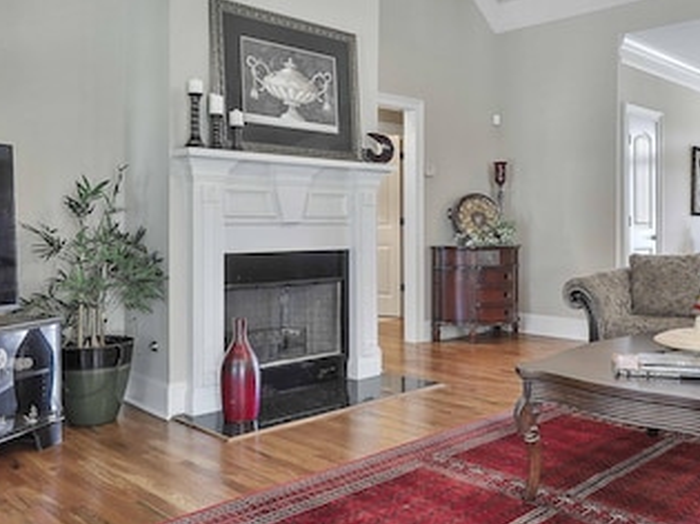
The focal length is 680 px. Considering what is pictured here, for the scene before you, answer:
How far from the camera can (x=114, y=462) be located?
317 cm

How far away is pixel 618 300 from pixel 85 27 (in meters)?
3.62

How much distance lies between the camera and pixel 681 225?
6.75 metres

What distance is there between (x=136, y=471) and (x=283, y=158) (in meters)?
1.80

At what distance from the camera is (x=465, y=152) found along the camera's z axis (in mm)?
6111

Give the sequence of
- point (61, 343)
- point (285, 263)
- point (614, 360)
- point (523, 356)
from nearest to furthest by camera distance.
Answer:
point (614, 360)
point (61, 343)
point (285, 263)
point (523, 356)

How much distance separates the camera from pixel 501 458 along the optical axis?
9.75ft

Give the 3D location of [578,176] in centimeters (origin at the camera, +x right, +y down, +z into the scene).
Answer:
(207, -77, 582)

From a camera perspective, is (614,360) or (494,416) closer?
(614,360)

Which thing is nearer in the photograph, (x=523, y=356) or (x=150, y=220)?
(x=150, y=220)

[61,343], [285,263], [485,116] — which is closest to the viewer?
[61,343]

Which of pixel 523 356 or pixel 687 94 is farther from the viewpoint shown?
pixel 687 94

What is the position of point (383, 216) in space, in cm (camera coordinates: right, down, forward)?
(39, -50, 720)

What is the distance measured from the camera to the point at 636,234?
619cm

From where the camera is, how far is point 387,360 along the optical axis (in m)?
5.16

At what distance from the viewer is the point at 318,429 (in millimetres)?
3530

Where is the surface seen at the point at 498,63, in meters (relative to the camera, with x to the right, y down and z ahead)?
(1.47, -1.95, 6.37)

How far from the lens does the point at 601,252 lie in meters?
5.70

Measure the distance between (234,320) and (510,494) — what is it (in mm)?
2069

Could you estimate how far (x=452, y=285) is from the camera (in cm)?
575

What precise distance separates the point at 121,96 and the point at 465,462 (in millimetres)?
2918

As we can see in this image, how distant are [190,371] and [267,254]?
80cm

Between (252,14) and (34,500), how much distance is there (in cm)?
270
